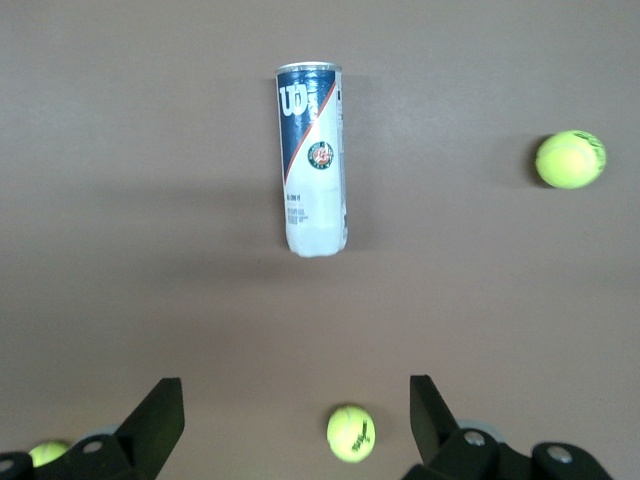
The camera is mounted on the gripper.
[request] What's the depth of point (310,330) in this frame? Roughly is fine.
[reply] 547 mm
[request] If you stretched a string from point (310,330) straight to point (134,337), how long would it be? Roughly is fine.
[reply] 256 mm
[request] What's the camera depth reading for point (565,308)? Roughly is fine.
[reply] 530 mm
[request] Can you tell how far point (172,176) is from the camera? Roughly is fine.
[reply] 500 mm
[request] Quick sanity check: point (21,433) more than 300 mm out from the camera?
[reply] Yes
